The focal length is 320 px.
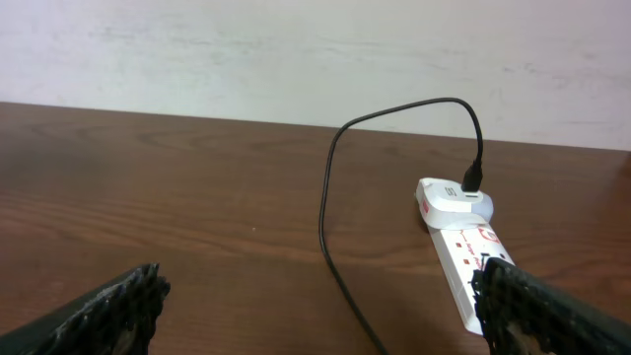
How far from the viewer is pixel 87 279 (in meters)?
0.290

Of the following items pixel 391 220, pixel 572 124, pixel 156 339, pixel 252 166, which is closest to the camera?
pixel 156 339

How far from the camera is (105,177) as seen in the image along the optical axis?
17.31 inches

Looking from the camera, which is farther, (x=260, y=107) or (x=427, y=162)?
(x=260, y=107)

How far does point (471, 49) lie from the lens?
53.1 cm

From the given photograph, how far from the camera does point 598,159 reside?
569 mm

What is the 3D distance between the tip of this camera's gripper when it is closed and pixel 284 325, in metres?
0.188

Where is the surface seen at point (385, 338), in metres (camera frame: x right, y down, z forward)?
(0.059, 0.131, 0.256)

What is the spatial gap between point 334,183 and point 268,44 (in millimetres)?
277

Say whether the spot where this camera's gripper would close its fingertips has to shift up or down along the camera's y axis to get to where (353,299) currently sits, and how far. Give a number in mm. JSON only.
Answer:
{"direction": "down", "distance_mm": 75}

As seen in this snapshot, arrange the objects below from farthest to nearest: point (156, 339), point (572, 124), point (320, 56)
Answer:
point (572, 124)
point (320, 56)
point (156, 339)

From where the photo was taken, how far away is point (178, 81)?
0.585 meters

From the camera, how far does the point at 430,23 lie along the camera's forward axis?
1.689 ft

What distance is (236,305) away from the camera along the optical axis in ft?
0.897

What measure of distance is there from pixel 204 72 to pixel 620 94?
0.735 metres

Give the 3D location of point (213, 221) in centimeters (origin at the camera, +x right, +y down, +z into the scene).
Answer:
(-11.3, 5.2, 36.6)

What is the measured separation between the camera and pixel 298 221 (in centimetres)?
37.3

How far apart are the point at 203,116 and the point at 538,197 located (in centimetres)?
57.9

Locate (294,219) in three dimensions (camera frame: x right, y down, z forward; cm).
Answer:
(-2.1, 5.1, 37.6)

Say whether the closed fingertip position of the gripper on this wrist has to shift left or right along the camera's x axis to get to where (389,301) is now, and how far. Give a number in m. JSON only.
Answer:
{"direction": "right", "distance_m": 0.070}

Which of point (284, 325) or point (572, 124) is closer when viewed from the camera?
point (284, 325)

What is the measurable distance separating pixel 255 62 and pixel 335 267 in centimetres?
39.9

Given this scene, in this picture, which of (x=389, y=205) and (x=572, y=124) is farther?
(x=572, y=124)

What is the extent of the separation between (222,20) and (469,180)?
455 mm

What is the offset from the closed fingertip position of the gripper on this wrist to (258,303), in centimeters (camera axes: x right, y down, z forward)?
(-4.6, 7.5, 18.2)

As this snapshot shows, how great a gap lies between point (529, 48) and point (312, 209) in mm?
461

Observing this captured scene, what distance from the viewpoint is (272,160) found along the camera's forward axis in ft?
1.614
